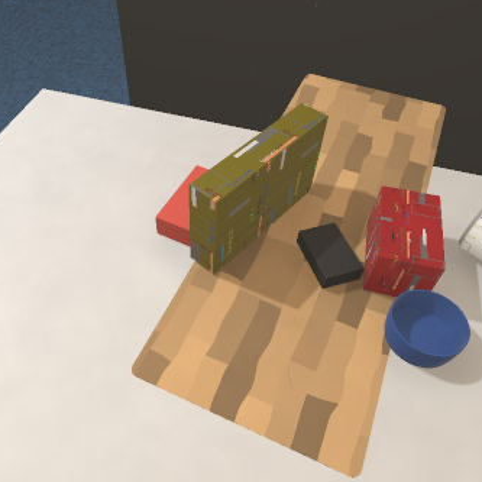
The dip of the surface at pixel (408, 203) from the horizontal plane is 0 degrees.
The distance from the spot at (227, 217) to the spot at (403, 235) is 19 centimetres.
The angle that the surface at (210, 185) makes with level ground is 1 degree.
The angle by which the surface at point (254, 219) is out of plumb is 0 degrees.
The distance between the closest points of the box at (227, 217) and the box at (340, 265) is 4 centimetres.
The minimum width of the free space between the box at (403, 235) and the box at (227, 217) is 9 centimetres.
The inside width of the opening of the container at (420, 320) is 7 centimetres.
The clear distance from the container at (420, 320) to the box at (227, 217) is 17 centimetres.
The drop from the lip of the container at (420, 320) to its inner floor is 3 centimetres.
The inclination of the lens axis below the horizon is 50 degrees.
